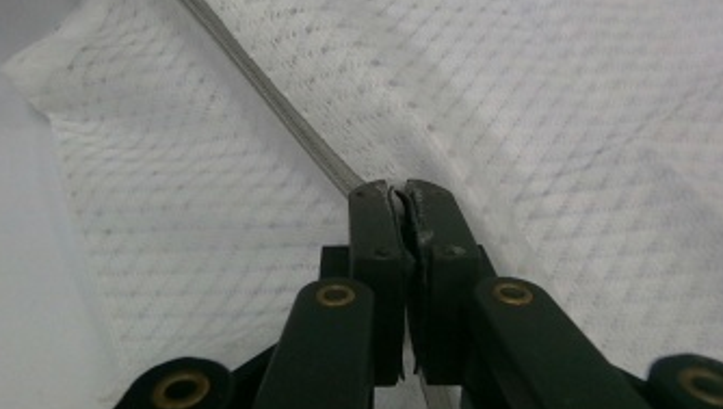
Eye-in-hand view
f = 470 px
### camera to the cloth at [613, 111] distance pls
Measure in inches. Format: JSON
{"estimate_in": 5.3}

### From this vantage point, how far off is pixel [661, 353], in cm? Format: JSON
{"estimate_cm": 11.0}

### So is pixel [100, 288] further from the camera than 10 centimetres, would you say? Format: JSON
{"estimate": true}

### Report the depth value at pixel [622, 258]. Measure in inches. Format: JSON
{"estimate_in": 4.7}

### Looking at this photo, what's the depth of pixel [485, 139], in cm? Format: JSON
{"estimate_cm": 13.7}

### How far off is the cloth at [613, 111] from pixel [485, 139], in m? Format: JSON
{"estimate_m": 0.038}

